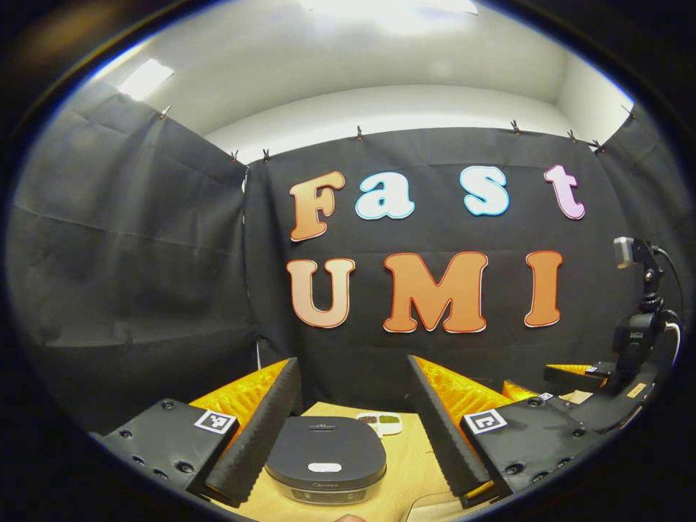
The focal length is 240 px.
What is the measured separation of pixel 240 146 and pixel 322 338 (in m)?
1.802

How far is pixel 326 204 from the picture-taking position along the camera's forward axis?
1013 millimetres

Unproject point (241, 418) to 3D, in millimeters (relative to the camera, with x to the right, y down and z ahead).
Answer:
(-46, 77, 69)

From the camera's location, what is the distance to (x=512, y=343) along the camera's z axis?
2.055 feet

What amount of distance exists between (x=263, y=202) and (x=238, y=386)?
125.4 cm

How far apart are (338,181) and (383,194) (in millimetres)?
243

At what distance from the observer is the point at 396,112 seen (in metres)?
1.198

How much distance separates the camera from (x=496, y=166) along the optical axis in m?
0.762

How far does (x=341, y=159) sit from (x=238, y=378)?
1.319 m

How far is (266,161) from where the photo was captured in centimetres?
123.0

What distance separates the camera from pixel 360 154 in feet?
3.314

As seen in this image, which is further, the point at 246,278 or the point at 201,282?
the point at 246,278

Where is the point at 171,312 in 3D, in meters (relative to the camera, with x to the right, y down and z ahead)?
(-0.648, 0.211, 0.647)

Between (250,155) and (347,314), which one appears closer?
(347,314)

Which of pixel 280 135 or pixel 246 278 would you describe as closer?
pixel 246 278

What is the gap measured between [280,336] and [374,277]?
59.7cm

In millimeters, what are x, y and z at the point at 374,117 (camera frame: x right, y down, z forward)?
(168, -1069, 1243)

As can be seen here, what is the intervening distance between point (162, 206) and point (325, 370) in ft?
3.319

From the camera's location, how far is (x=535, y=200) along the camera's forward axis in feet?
2.231

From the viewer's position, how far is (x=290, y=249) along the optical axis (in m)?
1.048

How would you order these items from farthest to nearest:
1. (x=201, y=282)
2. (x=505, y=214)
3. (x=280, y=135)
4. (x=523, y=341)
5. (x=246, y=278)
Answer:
(x=280, y=135) > (x=246, y=278) > (x=201, y=282) > (x=505, y=214) > (x=523, y=341)

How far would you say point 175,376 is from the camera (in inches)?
22.18

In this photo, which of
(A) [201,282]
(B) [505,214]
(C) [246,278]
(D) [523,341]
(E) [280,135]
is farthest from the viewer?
(E) [280,135]
